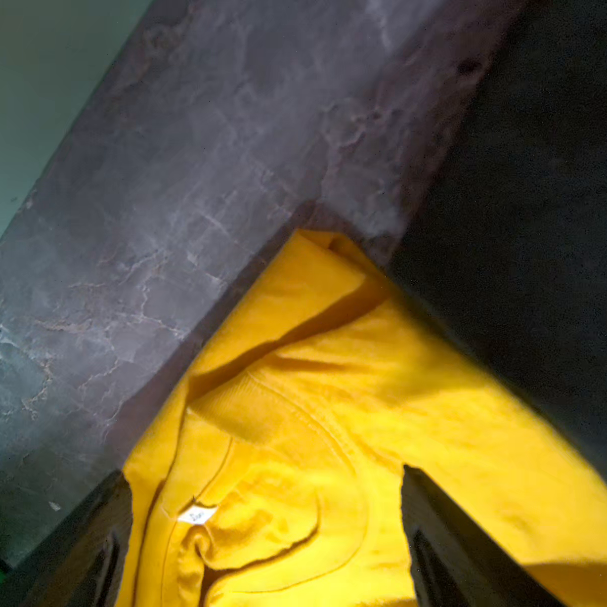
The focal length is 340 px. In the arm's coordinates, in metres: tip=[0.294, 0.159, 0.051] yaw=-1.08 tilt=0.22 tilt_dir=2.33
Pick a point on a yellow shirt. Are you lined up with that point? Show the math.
Yellow shirt: pixel (324, 393)
Going straight down, the gripper lands at: (275, 428)
Gap right in the image ≈ 0.014 m
Gap up in the image ≈ 0.014 m
Image right, in the arm's axes = (cos(yaw), sin(yaw)) = (cos(-1.08), sin(-1.08)) = (0.471, -0.882)
Image up, in the arm's axes = (-sin(yaw), cos(yaw)) = (0.882, 0.471)
Move = gap right · image right + gap up · image up = 0.014 · (0.471, -0.882) + 0.014 · (0.882, 0.471) = (0.019, -0.006) m
Target = tip + move = (0.294, 0.159) + (0.019, -0.006) = (0.313, 0.153) m
Length of the move = √(0.019² + (-0.006)²) = 0.01992 m
Lined up (within 0.02 m)? 0.01992 < 0.02, so yes
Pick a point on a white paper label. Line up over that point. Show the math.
White paper label: pixel (196, 515)
Going straight down, the gripper lands at: (275, 428)
Gap right in the image ≈ -0.035 m
Gap up in the image ≈ -0.063 m
Image right, in the arm's axes = (cos(yaw), sin(yaw)) = (cos(-1.08), sin(-1.08)) = (0.471, -0.882)
Image up, in the arm's axes = (-sin(yaw), cos(yaw)) = (0.882, 0.471)
Move = gap right · image right + gap up · image up = -0.035 · (0.471, -0.882) + (-0.063) · (0.882, 0.471) = (-0.072, 0.001) m
Target = tip + move = (0.294, 0.159) + (-0.072, 0.001) = (0.222, 0.160) m
Length of the move = √((-0.072)² + 0.001²) = 0.072 m
Already lined up (within 0.02 m)? 0.072 ≥ 0.02, so no
